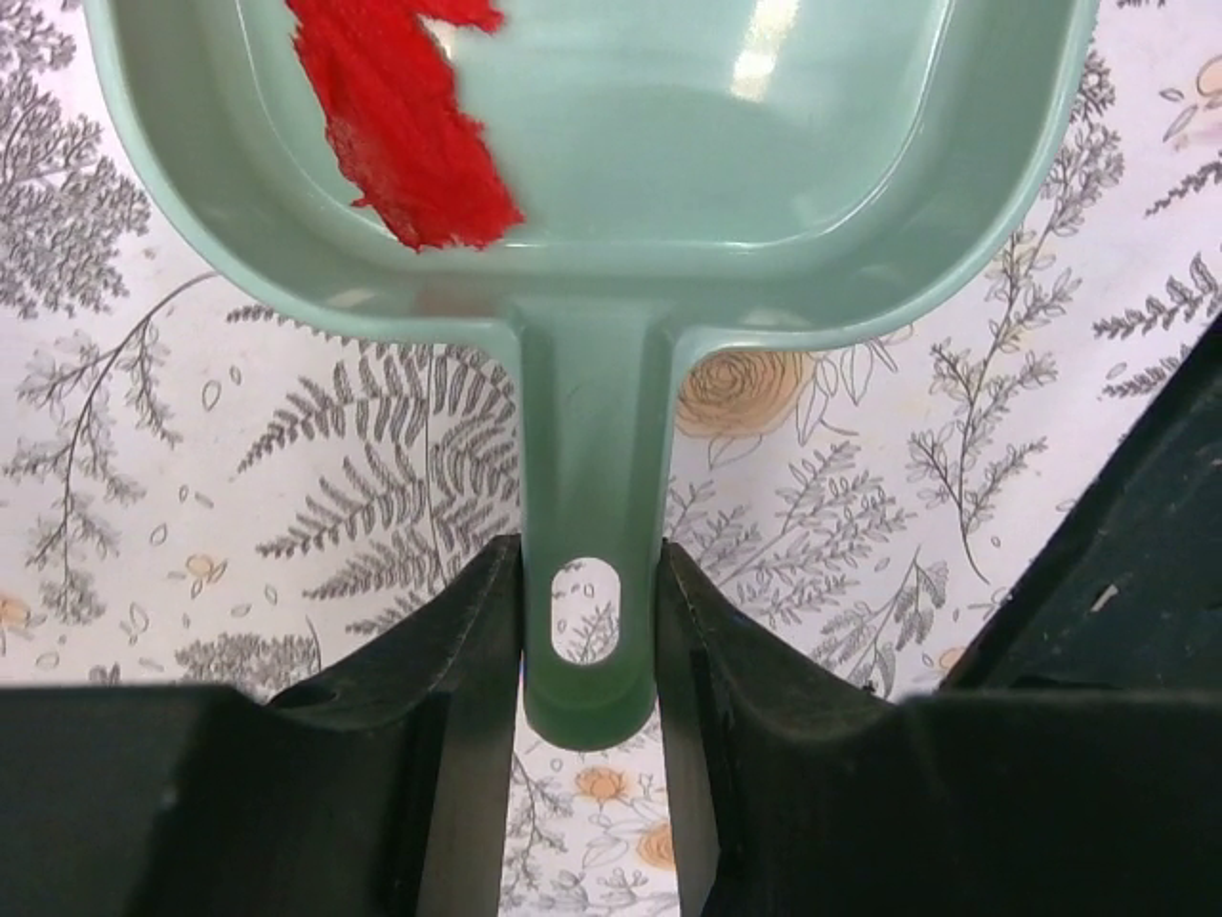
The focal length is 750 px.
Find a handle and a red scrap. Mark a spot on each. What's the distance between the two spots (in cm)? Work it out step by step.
Handle: at (596, 383), depth ≈ 12.2 cm
Red scrap: at (401, 134), depth ≈ 12.7 cm
Gap in the image plane ≈ 5.5 cm
Depth gap = 12.7 - 12.2 = 0.5 cm
Total distance = √(gap in the image plane² + depth gap²) = √(5.5² + 0.5²) = 5.5 cm
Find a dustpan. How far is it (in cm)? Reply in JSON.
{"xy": [736, 172], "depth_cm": 13.8}
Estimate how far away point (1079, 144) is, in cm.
16.0
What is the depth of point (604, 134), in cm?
13.5
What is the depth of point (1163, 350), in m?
0.188
